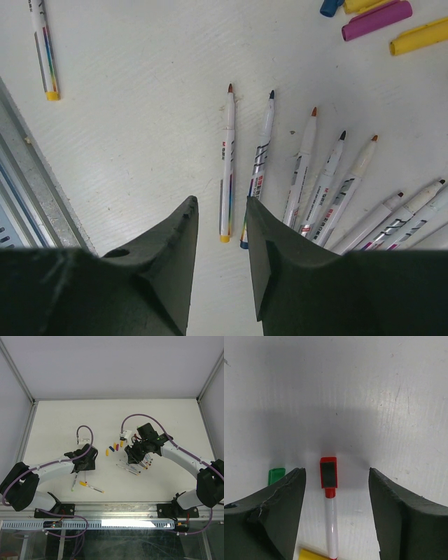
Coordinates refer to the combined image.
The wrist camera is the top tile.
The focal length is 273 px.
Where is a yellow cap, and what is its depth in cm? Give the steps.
Pixel: (418, 36)
Edges: (416, 27), (423, 47)
Size in the image = √((423 − 416)² + (47 − 27)²) = 21 px
Actual size ≈ 1.5 cm
Distance from the camera = focal length × actual size ÷ size in the image = 273 × 1.5 ÷ 21 = 19.5 cm
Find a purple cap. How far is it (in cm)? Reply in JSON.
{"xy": [376, 19], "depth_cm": 18.2}
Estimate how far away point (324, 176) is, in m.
0.213
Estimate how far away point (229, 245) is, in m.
0.250
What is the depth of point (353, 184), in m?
0.209
